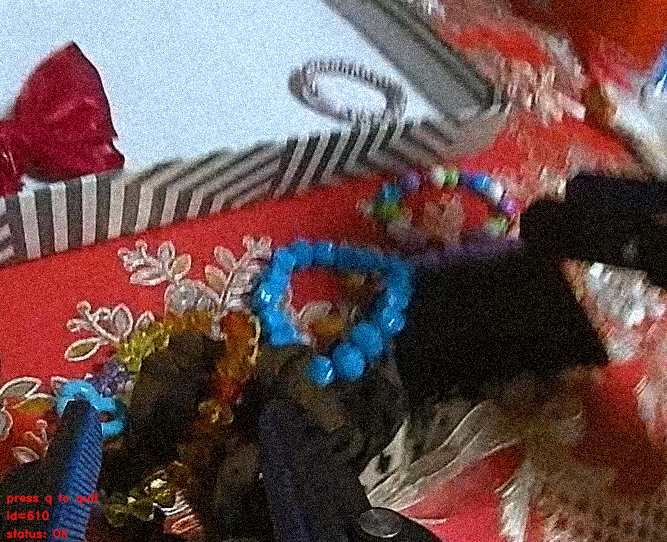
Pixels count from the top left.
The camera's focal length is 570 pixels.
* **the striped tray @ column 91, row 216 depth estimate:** 18cm
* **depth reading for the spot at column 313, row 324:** 21cm
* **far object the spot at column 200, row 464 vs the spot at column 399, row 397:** the spot at column 399, row 397
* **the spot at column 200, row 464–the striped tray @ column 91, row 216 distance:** 9cm
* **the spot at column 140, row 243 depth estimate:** 20cm
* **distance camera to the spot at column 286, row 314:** 20cm
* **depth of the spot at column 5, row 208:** 15cm
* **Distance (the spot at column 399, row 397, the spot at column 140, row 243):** 11cm
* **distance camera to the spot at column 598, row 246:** 16cm
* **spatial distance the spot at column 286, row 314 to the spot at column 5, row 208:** 10cm
